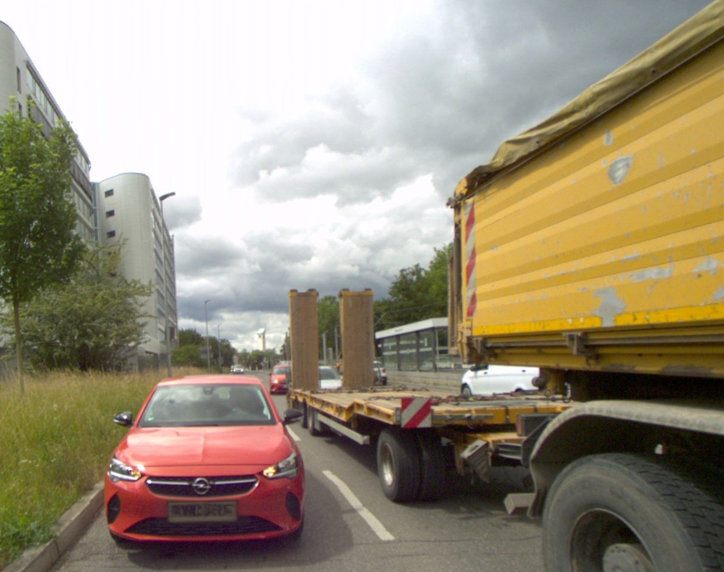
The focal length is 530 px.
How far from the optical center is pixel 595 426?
3.19m

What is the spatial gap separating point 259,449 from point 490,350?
2.23 metres

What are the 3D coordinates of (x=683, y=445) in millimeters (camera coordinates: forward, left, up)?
(2554, -1298, -693)

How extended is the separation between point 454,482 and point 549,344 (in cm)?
355

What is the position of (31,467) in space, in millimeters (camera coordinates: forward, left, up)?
(4966, 3573, -1948)

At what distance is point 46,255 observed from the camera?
32.3 ft

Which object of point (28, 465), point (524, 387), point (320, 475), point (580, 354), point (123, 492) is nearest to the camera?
point (580, 354)

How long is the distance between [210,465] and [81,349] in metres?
16.3

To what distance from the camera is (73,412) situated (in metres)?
7.17

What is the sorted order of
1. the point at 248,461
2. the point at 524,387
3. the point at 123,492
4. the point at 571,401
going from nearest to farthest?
the point at 571,401 < the point at 524,387 < the point at 123,492 < the point at 248,461

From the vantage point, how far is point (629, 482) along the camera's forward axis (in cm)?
315

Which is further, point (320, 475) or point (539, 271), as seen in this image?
point (320, 475)

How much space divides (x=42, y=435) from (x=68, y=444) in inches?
20.5

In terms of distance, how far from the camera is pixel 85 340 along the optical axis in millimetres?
17552

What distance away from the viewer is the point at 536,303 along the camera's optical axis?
9.84 ft

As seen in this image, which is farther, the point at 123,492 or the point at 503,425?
the point at 503,425

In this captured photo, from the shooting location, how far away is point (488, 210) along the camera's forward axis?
138 inches

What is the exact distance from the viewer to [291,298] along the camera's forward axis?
14377 mm

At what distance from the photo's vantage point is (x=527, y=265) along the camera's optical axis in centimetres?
307

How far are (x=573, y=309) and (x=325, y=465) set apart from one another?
21.4 feet

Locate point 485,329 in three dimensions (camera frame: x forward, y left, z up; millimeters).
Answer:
(3442, -690, -277)

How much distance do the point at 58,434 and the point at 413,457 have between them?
14.2ft

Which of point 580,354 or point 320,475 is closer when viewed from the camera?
point 580,354
